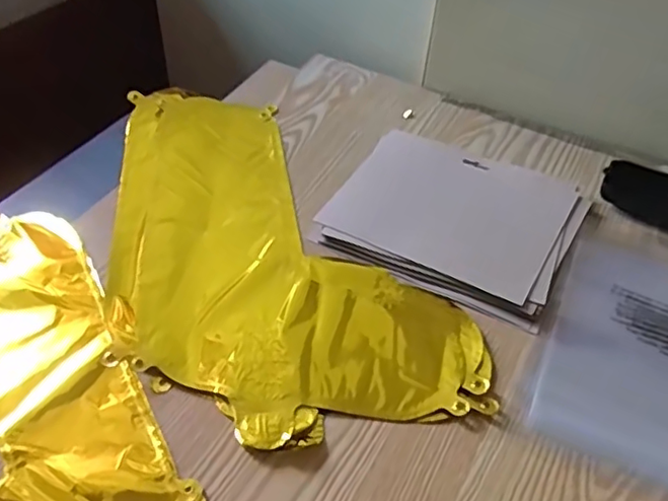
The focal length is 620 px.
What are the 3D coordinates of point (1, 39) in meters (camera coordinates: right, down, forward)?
(-0.516, -0.328, 0.944)

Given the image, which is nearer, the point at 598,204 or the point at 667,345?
the point at 667,345

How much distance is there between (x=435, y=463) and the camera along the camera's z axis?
0.419m

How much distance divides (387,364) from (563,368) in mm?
132

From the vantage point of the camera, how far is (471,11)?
70.9 cm

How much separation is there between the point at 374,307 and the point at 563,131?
1.172 ft

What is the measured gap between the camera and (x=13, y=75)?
1.008 meters

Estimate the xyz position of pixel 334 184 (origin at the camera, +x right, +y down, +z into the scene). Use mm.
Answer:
(-1, -66, 633)

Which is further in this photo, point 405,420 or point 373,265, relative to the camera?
point 373,265

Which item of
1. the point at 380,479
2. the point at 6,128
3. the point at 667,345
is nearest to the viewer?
the point at 380,479

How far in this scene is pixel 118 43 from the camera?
4.127ft

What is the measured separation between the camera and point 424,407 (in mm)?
447

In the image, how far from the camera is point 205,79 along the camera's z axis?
1150mm

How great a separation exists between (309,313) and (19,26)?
31.11 inches

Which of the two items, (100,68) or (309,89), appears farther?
(100,68)

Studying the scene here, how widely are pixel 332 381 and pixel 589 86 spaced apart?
0.477 m

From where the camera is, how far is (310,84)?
763mm

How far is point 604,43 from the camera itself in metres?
0.704

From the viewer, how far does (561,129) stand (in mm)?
745

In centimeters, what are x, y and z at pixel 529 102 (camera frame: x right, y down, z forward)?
(22.1, -16.7, 74.7)

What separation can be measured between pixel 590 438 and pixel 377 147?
347mm

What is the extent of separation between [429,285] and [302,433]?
181 mm

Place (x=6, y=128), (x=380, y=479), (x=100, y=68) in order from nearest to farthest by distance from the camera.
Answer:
1. (x=380, y=479)
2. (x=6, y=128)
3. (x=100, y=68)
